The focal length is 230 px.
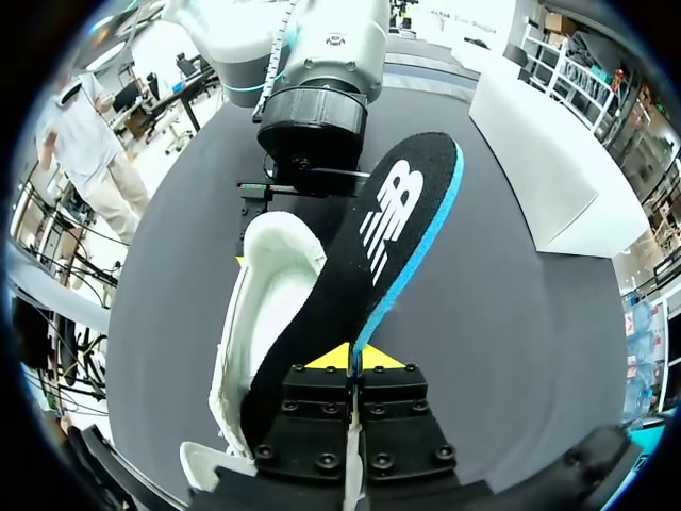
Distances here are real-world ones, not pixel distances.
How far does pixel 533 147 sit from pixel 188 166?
610mm

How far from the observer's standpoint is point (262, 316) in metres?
0.162

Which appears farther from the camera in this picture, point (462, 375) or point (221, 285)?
point (221, 285)

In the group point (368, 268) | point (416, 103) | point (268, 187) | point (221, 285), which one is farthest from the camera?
point (416, 103)

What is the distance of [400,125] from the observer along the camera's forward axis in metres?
0.357

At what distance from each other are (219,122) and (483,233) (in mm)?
613

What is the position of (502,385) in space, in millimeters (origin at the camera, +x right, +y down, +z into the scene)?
(156, 132, 173)

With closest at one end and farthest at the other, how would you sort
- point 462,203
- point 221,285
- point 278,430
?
point 278,430 → point 221,285 → point 462,203

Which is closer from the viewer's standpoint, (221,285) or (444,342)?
(444,342)

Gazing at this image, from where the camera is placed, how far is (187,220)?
0.266 meters

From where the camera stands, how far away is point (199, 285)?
222 mm

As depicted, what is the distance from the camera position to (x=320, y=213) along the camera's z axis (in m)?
0.264

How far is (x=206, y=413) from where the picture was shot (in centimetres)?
15.8

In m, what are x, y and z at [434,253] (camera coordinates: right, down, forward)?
(0.087, -0.009, 0.240)

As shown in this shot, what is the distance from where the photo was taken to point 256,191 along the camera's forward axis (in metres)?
0.168

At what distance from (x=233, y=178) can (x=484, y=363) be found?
42.1 centimetres

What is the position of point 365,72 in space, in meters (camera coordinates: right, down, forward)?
(0.008, -0.161, 0.140)

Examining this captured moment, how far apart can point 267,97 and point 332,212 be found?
155 millimetres

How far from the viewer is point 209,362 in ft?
0.605

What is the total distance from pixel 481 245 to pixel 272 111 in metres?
0.257

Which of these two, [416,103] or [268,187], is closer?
[268,187]

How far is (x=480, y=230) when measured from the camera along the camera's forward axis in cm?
25.5

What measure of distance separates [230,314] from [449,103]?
61.0 cm
